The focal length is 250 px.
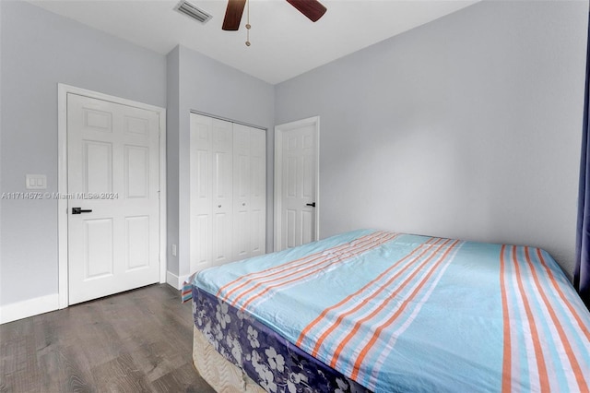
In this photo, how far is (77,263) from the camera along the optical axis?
2354 millimetres

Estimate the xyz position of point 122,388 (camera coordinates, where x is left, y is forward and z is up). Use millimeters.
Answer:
(944, 1381, -1050)

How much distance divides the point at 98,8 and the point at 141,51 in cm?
56

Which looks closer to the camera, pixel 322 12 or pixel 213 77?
pixel 322 12

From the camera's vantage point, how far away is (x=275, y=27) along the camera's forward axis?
241 centimetres

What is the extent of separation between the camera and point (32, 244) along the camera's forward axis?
83.7 inches

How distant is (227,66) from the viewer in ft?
10.3

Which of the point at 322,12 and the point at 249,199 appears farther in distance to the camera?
the point at 249,199

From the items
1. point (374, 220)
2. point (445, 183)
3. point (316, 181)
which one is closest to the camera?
point (445, 183)

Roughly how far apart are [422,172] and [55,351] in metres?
3.10

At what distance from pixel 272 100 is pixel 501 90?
105 inches

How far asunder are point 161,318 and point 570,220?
10.3 feet

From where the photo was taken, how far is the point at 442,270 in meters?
1.34

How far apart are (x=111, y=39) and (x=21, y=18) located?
618mm

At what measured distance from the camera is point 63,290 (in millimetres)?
2264

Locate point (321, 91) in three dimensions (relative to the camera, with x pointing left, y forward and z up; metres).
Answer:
(-0.32, 3.12, 1.29)

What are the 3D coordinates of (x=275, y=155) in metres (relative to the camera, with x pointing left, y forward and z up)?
(0.29, 3.67, 0.60)

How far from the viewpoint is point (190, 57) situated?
277 centimetres

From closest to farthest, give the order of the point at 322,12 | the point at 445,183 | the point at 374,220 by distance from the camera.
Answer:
the point at 322,12, the point at 445,183, the point at 374,220

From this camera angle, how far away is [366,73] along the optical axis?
8.95 ft

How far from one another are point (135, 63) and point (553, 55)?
3643mm

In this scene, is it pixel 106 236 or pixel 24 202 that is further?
pixel 106 236

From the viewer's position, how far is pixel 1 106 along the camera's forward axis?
6.49 feet
